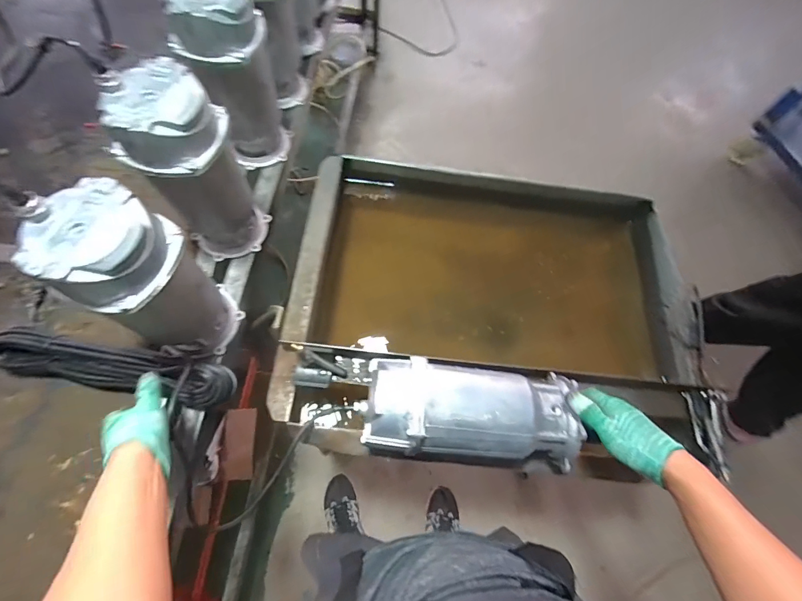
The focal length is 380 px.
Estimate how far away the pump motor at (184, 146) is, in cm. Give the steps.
Endpoints: (100, 76), (262, 244)
Real size ~ 35.9 cm
Apparent size = sqrt((262 - 100)**2 + (244 - 76)**2) = 233 px
Distance = focal length * real size / apparent size = 380 * 35.9 / 233 = 58.5 cm
